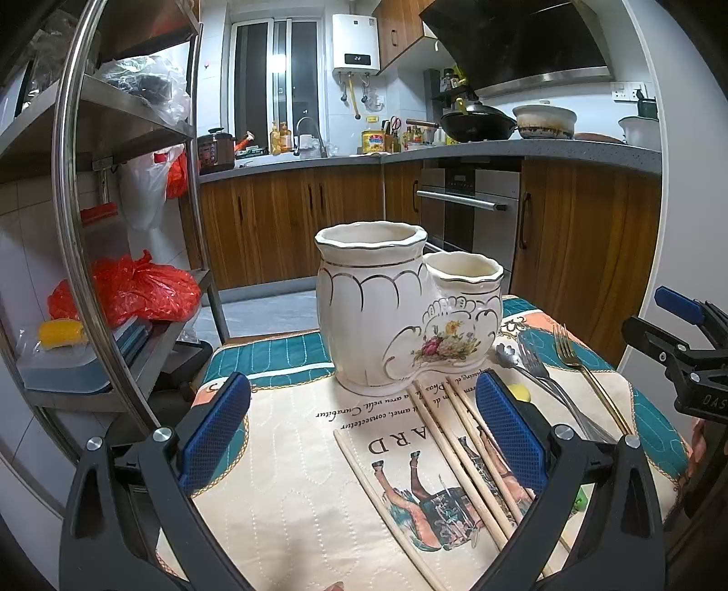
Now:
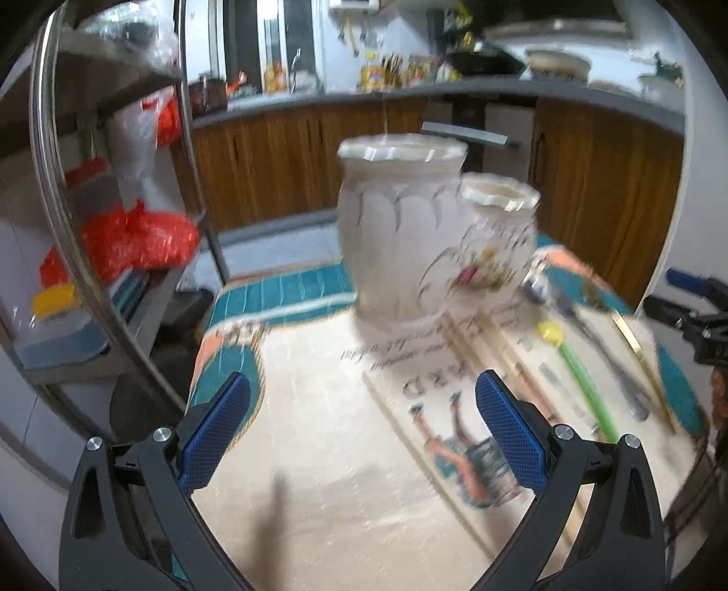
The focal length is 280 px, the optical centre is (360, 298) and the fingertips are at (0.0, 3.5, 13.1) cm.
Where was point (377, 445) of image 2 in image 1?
[340, 493]
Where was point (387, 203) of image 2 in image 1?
[354, 284]
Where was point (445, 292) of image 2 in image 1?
[411, 362]
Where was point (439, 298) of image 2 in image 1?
[406, 367]
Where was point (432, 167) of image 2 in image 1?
[396, 251]
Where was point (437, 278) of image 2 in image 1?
[402, 350]
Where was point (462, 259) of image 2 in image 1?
[425, 332]
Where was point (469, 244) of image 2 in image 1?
[432, 318]
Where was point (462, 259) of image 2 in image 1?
[424, 332]
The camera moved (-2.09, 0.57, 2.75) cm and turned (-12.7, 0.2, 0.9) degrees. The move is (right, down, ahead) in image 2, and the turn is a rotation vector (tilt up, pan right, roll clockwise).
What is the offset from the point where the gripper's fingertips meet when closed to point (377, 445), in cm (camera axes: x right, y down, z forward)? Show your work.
Same point in image 1: (340, 493)
Lens distortion: too large to triangulate
Depth ~ 14.1 cm
Right of the camera ~ 1.0 cm
Down from the camera ~ 8.3 cm
Offset = (right, down, depth) - fingertips = (1.0, 8.3, 14.1) - (0.0, 3.5, 13.1) = (1.0, 4.8, 1.0) cm
Between the fingers? no
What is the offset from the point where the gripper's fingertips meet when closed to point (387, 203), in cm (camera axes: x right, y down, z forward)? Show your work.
Same point in image 1: (354, 284)
Lens distortion: small
With the camera's turn undone = (354, 284) rotated by (12.7, -0.2, -0.9) degrees = (352, 220)
Shift in x = 352 - 387 = -35 px
Pixels from centre = 352 - 360 = -8 px
Depth = (focal length * move right - pixels from centre * move ahead) / shift = (280 * (-2.09) - (-8) * 2.75) / (-35) = (-585.2 - (-22)) / (-35) = -563.2 / (-35) = 16.1 cm
Right of the camera ~ 1.6 cm
Down from the camera ~ -5.7 cm
Offset = (right, down, depth) - fingertips = (1.6, -5.7, 16.1) - (0.0, 3.5, 13.1) = (1.6, -9.2, 3.0) cm
Between the fingers? no
